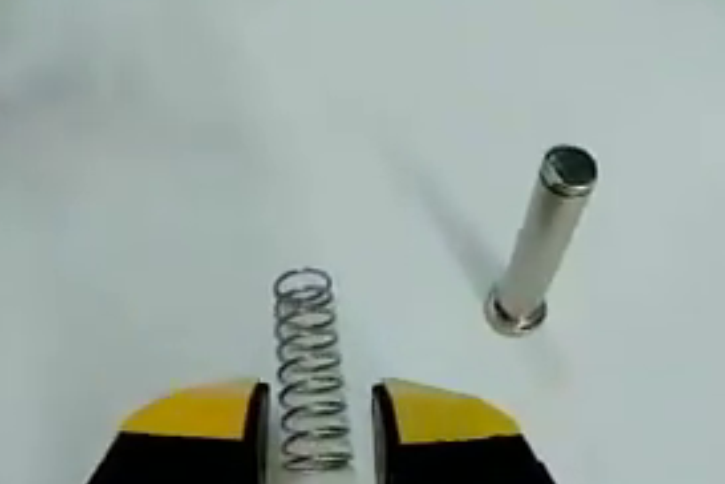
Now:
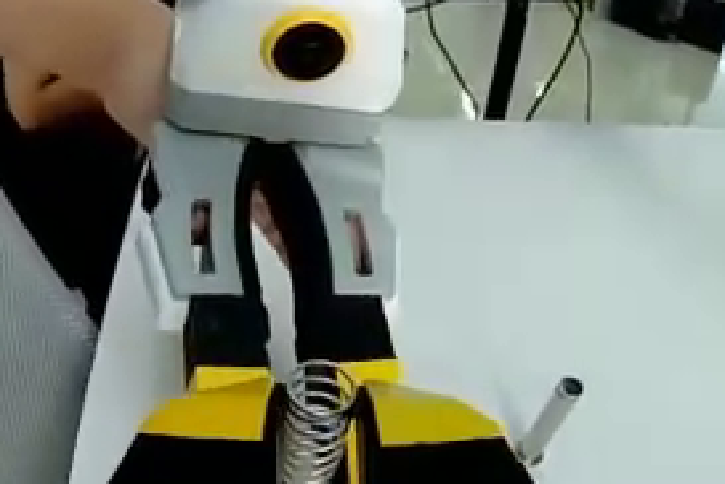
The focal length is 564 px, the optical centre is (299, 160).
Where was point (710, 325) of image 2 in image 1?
[696, 17]
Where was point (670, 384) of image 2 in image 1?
[679, 92]
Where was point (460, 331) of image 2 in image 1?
[340, 77]
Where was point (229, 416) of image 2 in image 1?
on the gripper
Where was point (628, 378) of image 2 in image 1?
[618, 93]
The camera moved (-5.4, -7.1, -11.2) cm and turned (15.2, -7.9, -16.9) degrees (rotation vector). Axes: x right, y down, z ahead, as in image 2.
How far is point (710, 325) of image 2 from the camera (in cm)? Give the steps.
In image 1: (696, 17)
Lens distortion: too large to triangulate
Depth by eye ≈ 33.5 cm
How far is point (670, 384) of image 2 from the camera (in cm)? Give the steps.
In image 1: (679, 92)
Lens distortion: too large to triangulate
Depth by eye ≈ 28.6 cm
